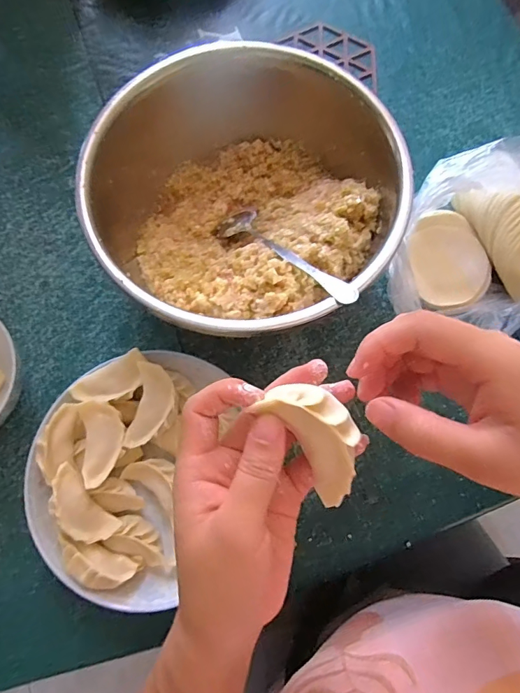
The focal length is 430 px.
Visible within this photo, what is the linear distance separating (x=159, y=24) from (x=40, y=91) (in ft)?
0.524

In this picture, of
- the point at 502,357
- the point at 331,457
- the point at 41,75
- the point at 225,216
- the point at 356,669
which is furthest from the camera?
the point at 41,75

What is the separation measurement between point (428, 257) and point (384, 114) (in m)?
0.132

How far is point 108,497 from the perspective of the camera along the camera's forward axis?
13.62 inches

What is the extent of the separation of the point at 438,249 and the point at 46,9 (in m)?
0.542

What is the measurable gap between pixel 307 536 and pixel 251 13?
585 millimetres

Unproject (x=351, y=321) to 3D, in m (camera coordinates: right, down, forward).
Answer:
(0.089, -0.024, 0.420)

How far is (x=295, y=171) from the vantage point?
1.396ft

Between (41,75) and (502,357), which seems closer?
(502,357)

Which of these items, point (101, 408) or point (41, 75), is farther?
point (41, 75)

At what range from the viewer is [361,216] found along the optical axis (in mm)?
367

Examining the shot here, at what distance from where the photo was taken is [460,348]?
18.6cm

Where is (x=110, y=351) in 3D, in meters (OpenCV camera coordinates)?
(-0.142, 0.004, 0.411)

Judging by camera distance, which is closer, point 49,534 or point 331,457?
point 331,457

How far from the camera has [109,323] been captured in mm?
419

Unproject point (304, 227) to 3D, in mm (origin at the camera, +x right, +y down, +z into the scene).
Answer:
(37, -99, 358)

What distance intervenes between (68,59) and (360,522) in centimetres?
58.8

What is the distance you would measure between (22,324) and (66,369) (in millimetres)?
66

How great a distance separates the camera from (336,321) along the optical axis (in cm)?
41.9

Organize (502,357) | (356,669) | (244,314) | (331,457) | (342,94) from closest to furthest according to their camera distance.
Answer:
(502,357) → (331,457) → (356,669) → (244,314) → (342,94)

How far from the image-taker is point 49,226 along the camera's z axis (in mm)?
446

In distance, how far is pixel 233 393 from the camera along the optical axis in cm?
20.9

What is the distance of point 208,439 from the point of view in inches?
8.51
